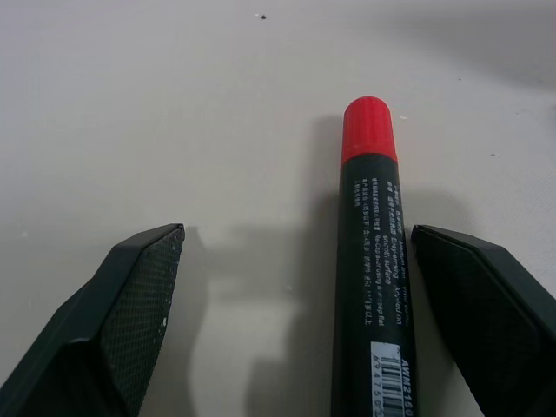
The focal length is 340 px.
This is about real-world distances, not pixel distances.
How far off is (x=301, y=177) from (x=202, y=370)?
0.067 metres

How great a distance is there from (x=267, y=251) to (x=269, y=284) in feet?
0.035

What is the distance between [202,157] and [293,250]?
0.050 meters

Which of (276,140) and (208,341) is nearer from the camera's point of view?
(208,341)

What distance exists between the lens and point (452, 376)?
8.5 cm

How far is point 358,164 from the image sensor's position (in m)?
0.101

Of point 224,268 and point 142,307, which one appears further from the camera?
point 224,268

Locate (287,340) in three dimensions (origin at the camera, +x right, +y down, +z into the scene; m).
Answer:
(0.003, 0.034, 0.091)

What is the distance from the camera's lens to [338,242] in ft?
0.297

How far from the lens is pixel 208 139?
13.1cm

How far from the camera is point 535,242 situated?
4.07 inches

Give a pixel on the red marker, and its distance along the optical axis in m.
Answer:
(371,261), 0.081 m

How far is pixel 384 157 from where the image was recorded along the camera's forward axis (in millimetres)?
101

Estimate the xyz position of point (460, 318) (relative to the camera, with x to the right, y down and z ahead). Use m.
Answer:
(0.041, 0.024, 0.077)

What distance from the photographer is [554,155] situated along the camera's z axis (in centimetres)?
11.8

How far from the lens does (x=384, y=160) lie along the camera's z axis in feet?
0.330

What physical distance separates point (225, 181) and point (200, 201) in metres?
0.011
